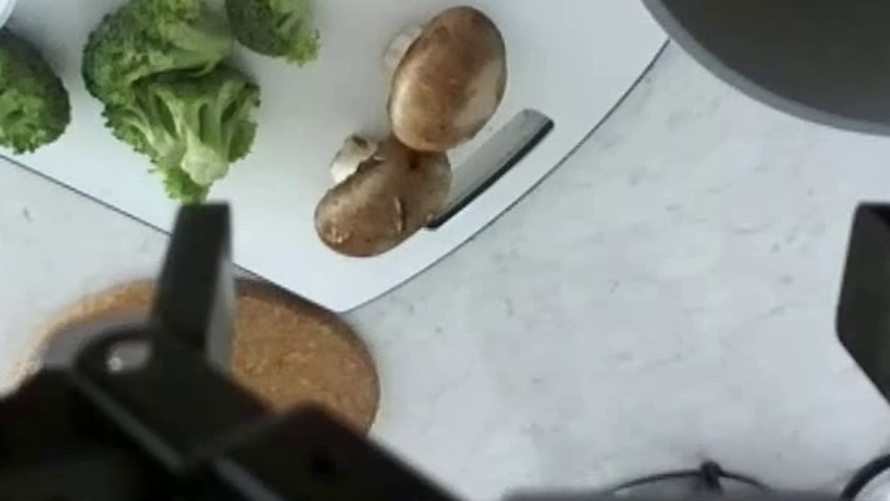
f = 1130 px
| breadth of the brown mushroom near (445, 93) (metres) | 0.053 |
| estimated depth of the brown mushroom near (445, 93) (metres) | 0.394 |
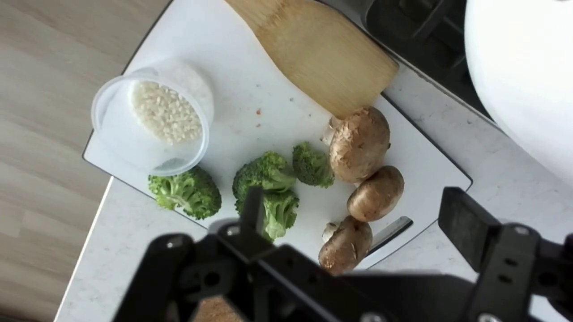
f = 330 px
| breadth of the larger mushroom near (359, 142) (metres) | 0.048 |
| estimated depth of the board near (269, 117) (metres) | 0.267 |
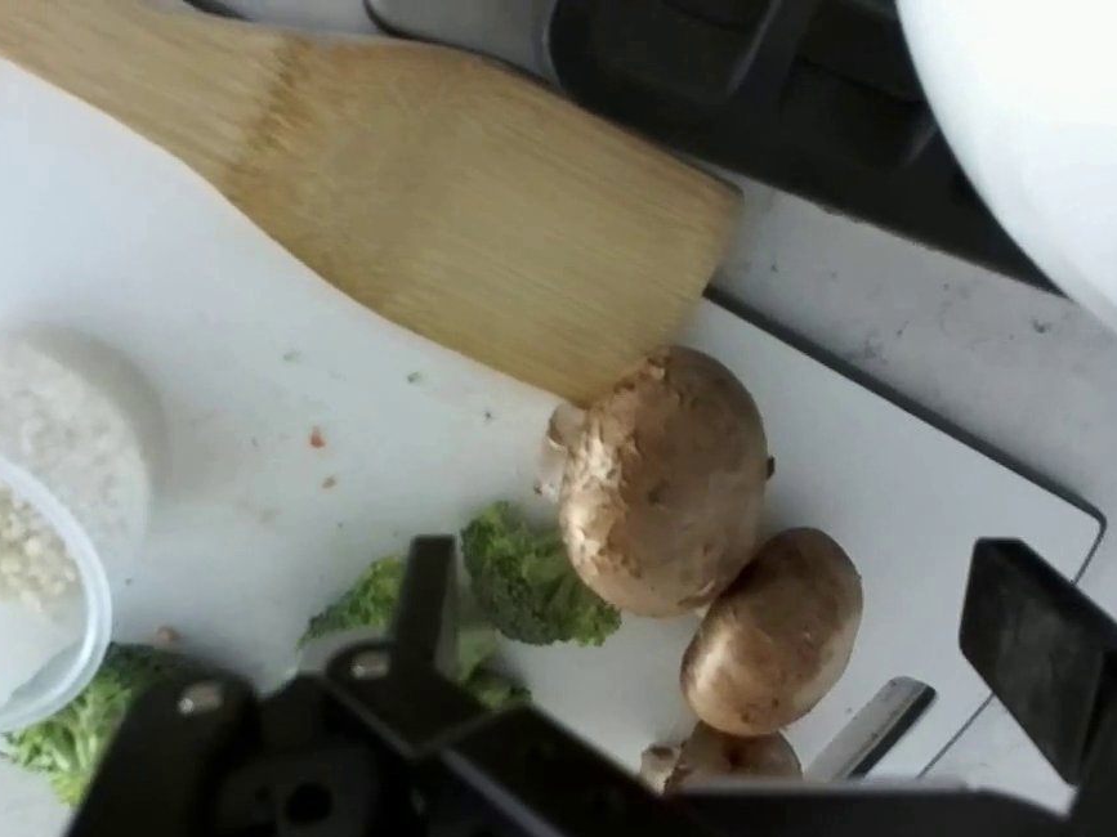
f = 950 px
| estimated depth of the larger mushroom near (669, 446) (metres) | 0.187 |
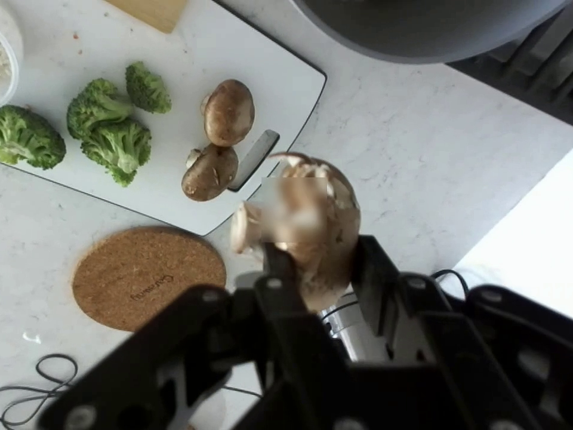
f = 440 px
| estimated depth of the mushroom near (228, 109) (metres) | 0.346 |
